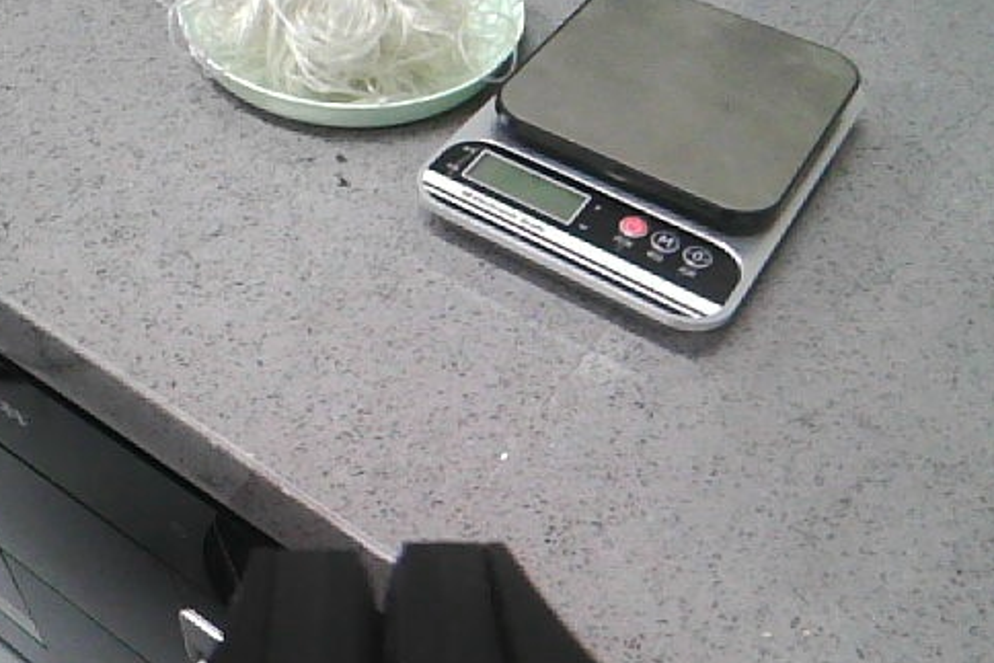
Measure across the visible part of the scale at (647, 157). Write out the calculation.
Actual span ≈ 14.1 cm
Opposite edges: (514, 75), (797, 211)
Span in pixels = √((797 - 514)² + (211 - 75)²) = 314 px
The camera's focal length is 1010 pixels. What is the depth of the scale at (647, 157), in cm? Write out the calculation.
Distance = focal length × actual span / span in pixels = 1010 × 14.1 / 314 = 45.4 cm
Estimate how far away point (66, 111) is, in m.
0.505
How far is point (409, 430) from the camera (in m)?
0.389
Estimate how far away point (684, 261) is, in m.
0.422
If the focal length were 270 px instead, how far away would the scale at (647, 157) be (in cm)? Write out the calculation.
Distance = focal length × actual span / span in pixels = 270 × 14.1 / 314 = 12.1 cm
